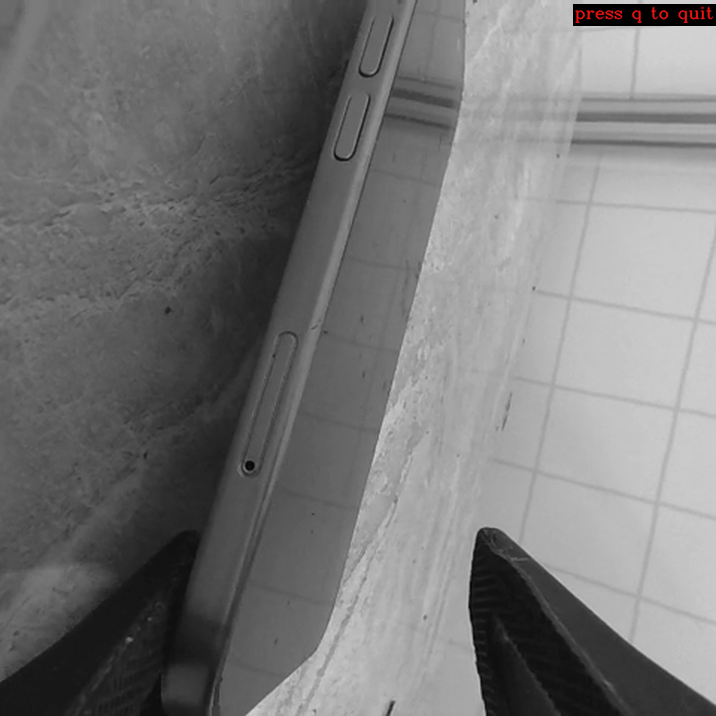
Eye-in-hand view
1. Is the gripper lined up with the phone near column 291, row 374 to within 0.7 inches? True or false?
false
